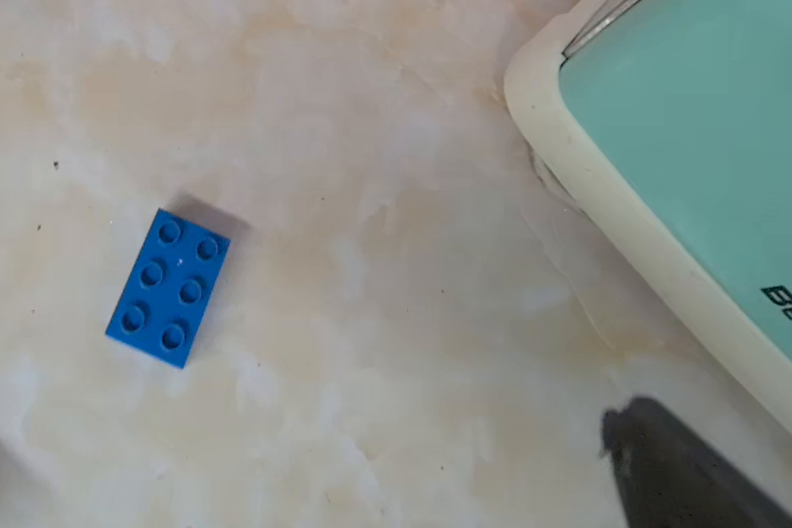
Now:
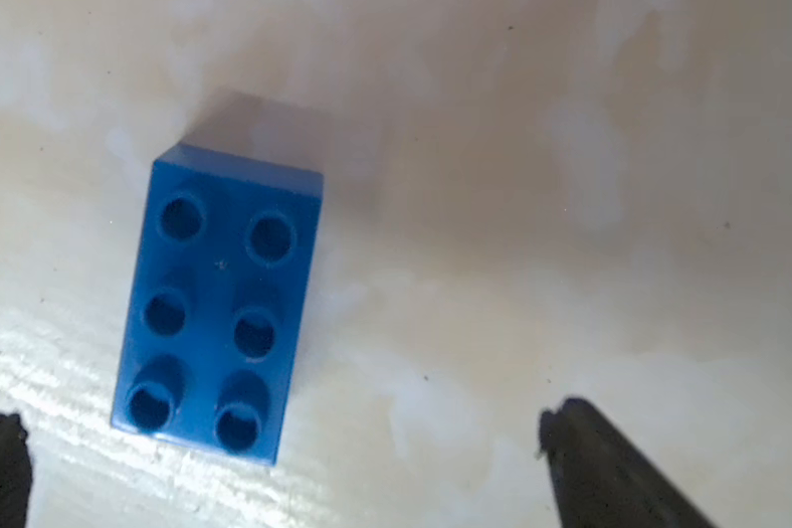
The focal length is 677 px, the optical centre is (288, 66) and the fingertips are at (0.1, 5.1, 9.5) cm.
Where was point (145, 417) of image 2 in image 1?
[126, 327]
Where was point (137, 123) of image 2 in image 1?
[141, 204]
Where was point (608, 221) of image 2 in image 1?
[355, 296]
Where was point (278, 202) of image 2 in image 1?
[212, 236]
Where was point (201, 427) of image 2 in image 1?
[153, 337]
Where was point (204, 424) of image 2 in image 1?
[154, 335]
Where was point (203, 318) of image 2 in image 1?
[166, 282]
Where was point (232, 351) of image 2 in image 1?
[177, 301]
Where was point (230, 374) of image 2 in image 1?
[172, 316]
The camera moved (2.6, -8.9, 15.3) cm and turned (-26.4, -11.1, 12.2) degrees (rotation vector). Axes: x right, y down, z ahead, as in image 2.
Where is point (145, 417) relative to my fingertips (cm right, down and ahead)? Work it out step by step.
Same point in image 1: (126, 327)
Lens distortion: small
Corrected for the turn = (126, 327) rotated by (26.4, 11.1, -12.2) degrees = (289, 14)
Shift in y = 14 - 417 = -403 px
Pixels from centre = 14 - 66 = -52 px
Depth = (focal length * move down - pixels from centre * move ahead) / shift = (677 * (-8.9) - (-52) * 15.3) / (-403) = (-6025.3 - (-795.6)) / (-403) = -5229.7 / (-403) = 13.0 cm
Right of the camera: about -2.8 cm
Down from the camera: about 6.3 cm
From the fingertips = (right, down, depth) - fingertips = (-2.8, 6.3, 13.0) - (0.1, 5.1, 9.5) = (-2.9, 1.2, 3.5) cm
Between the fingers? no
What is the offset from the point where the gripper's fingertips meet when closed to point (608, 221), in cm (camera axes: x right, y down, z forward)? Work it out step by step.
Same point in image 1: (355, 296)
Lens distortion: small, but non-square pixels can throw off triangulation
Estimated depth: about 14.2 cm
Right of the camera: about 6.7 cm
Down from the camera: about 3.0 cm
From the fingertips = (right, down, depth) - fingertips = (6.7, 3.0, 14.2) - (0.1, 5.1, 9.5) = (6.6, -2.1, 4.7) cm
Between the fingers? no
